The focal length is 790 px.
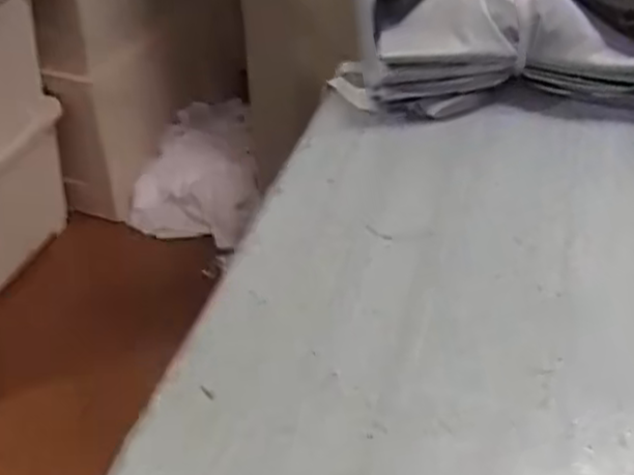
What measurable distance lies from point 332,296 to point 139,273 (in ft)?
3.412

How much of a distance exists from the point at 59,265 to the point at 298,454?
1.244 m

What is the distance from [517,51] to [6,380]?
3.662ft

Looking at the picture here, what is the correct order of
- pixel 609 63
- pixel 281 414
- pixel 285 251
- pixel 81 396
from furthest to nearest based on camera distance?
pixel 81 396, pixel 609 63, pixel 285 251, pixel 281 414

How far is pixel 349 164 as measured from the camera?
0.656 m

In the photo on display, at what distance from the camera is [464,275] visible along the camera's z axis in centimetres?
54.8

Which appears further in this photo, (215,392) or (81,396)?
(81,396)

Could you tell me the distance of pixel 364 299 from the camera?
1.726 feet

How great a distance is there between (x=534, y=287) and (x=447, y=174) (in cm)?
14.1

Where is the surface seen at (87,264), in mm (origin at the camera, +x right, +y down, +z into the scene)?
(-450, 52, 1558)

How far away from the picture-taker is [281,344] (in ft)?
1.653

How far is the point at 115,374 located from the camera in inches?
55.79

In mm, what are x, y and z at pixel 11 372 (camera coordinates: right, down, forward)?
(-545, 240, 1435)

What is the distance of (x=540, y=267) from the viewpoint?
0.552 metres

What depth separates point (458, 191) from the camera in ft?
2.040

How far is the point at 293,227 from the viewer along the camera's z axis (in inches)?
23.60

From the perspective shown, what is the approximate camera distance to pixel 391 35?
71.1 centimetres

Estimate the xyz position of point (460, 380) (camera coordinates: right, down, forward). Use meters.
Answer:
(0.086, 0.085, 0.478)

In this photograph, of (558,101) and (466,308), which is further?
(558,101)

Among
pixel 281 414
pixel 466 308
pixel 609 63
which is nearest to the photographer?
pixel 281 414

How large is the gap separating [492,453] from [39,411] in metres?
1.153

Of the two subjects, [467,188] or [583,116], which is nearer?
[467,188]

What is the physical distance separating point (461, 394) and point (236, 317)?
15.4 cm
